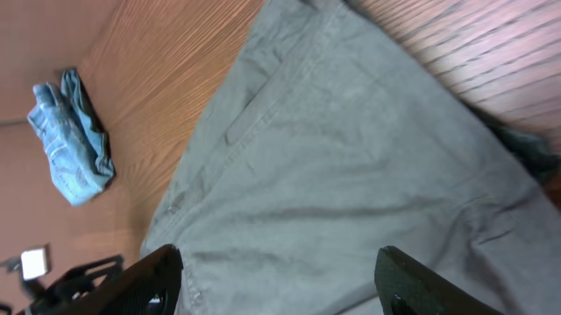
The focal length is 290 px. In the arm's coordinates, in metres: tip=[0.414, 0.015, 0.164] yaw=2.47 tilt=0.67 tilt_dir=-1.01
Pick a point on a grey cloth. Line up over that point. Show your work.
Grey cloth: pixel (342, 164)
Where the gripper would land: (405, 162)
Error right in the picture ≈ -0.055 m
Error up in the picture ≈ -0.010 m
Picture right, in the arm's axes = (cos(yaw), sin(yaw)) = (cos(2.47), sin(2.47)) = (-0.783, 0.622)
Picture up, in the arm's axes = (-sin(yaw), cos(yaw)) = (-0.622, -0.783)
Move = error right × picture right + error up × picture up = -0.055 × (-0.783, 0.622) + (-0.010) × (-0.622, -0.783) = (0.049, -0.026) m
Goal = tip + move = (0.414, 0.015) + (0.049, -0.026) = (0.463, -0.011) m
Distance to move = √(0.049² + (-0.026)²) = 0.055 m
Lined up before the move (within 0.02 m)? 0.055 ≥ 0.02, so no
